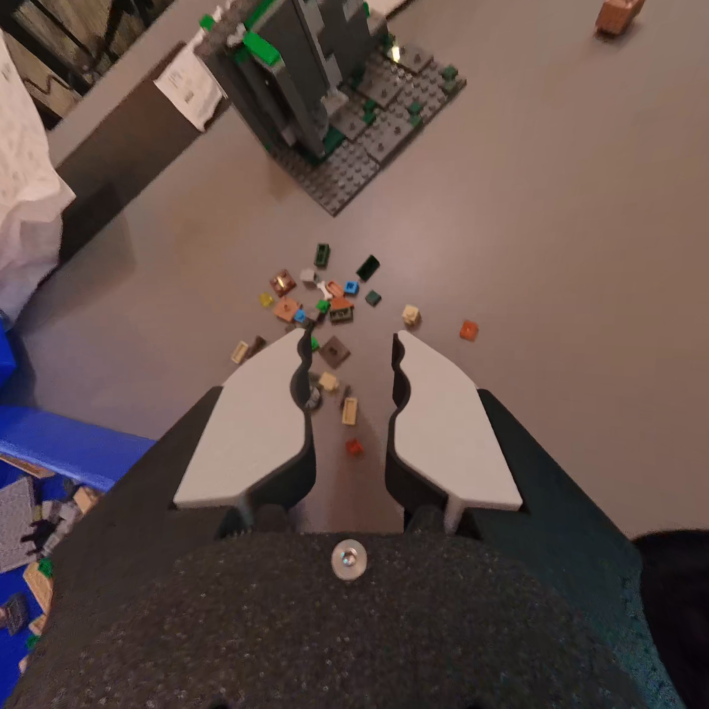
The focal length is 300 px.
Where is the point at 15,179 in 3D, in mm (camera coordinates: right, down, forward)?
(-295, -152, 259)

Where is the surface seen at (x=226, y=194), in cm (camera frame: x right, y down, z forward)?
(-11.1, -13.8, 25.7)

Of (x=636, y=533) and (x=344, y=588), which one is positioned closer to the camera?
(x=344, y=588)

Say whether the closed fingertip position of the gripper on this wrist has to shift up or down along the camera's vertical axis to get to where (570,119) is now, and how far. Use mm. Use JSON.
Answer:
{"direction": "up", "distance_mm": 134}

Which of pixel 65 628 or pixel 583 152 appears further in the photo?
pixel 583 152

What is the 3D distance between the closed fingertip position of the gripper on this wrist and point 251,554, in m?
0.105

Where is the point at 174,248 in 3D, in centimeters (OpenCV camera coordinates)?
(-16.0, -9.4, 26.3)

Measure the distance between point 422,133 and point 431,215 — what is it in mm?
65

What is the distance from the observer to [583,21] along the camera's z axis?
0.190 meters

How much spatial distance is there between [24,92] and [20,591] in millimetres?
402

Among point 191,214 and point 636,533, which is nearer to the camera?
point 636,533

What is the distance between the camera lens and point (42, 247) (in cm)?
27.3

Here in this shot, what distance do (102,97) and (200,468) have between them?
19.61 inches

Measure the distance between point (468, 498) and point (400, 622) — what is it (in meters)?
0.028

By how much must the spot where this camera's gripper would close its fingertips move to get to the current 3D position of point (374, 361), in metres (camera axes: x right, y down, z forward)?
(0.014, 0.013, 0.046)

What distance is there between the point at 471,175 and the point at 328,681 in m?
0.235

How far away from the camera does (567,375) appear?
0.157 meters

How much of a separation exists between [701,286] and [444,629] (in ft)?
0.667

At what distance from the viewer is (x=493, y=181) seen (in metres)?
0.189

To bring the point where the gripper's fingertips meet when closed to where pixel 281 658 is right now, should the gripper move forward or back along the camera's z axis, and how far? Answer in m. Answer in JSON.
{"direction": "back", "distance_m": 0.105}

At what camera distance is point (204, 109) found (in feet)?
0.899

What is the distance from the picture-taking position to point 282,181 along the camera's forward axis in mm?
241

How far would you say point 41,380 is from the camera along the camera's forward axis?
11.13 inches

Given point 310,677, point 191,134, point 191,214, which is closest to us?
point 310,677

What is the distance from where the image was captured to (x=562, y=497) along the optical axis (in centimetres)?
6.3

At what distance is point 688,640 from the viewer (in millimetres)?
112

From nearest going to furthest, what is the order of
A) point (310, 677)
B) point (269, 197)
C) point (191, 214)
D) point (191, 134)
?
point (310, 677) < point (269, 197) < point (191, 214) < point (191, 134)
